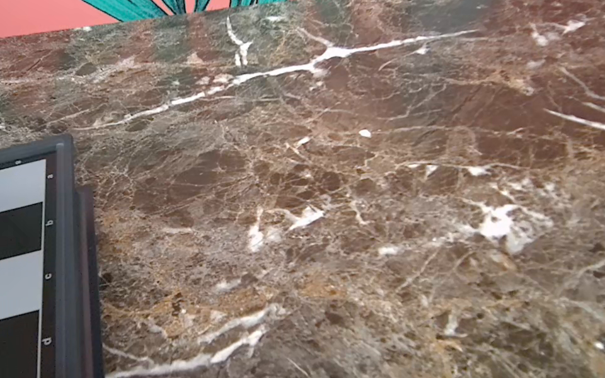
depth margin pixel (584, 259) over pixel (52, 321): 86mm
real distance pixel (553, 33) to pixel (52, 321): 368mm
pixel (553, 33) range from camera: 356mm
